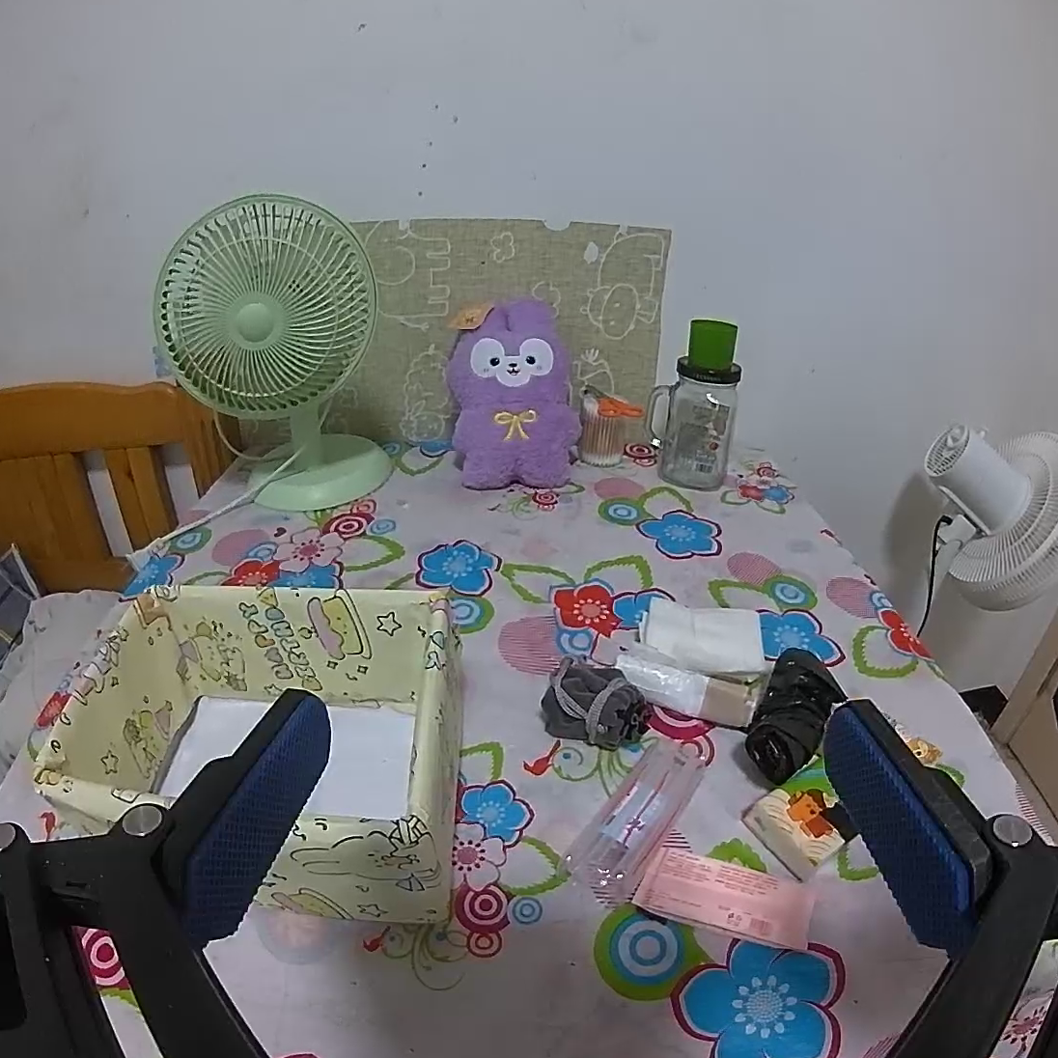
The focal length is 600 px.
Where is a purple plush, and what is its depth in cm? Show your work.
Location: (516, 428)
Edge pixels: (457, 400), (568, 390)
Apparent span = √((568 - 457)² + (400 - 390)²) = 111 px
Actual span ≈ 12.4 cm
Depth = focal length × actual span / apparent span = 600 × 12.4 / 111 = 67.0 cm
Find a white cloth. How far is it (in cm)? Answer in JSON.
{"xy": [709, 641], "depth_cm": 40.0}
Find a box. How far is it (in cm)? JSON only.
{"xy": [372, 650], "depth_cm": 32.5}
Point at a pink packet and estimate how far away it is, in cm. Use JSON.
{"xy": [758, 906], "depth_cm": 24.5}
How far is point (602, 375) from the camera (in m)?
0.745
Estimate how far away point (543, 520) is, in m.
0.590
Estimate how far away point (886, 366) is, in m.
0.770
